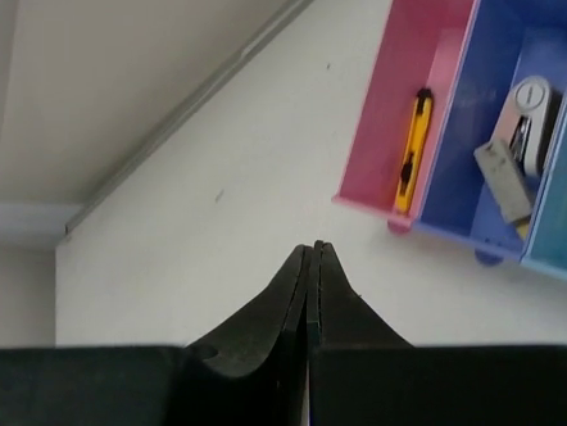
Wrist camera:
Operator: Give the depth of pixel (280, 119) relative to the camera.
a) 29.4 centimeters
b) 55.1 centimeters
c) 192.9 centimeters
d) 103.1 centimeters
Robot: b)
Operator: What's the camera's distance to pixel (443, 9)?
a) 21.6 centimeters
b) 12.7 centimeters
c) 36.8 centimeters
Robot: c)
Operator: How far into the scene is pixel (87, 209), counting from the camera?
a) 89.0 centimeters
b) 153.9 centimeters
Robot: a)
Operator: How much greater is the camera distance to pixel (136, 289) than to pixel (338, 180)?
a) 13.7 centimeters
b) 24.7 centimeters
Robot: b)
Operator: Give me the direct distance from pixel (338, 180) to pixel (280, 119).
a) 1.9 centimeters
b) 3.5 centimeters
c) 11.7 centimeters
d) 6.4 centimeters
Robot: c)
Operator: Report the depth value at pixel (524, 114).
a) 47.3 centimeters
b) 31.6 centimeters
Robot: b)
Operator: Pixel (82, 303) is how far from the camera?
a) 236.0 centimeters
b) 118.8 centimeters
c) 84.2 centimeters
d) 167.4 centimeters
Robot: c)
